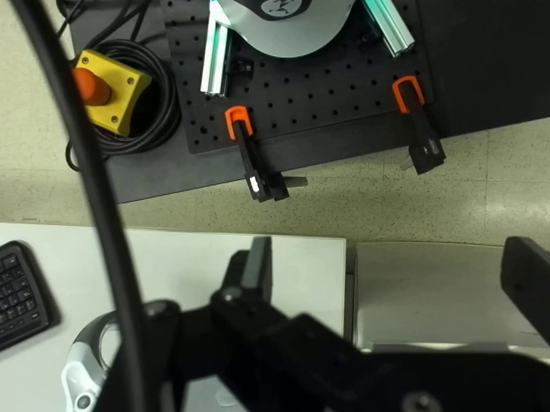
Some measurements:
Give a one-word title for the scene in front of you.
Workspace

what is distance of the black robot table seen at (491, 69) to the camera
468 millimetres

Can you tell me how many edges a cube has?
A cube has twelve edges.

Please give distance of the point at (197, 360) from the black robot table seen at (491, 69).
488 millimetres

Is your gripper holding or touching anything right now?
No, the gripper isn't holding or touching anything.

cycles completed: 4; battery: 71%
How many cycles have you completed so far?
4 cycles

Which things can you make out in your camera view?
Clamps, emergency stop button, cables, keyboard, tables

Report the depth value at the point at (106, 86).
529 millimetres

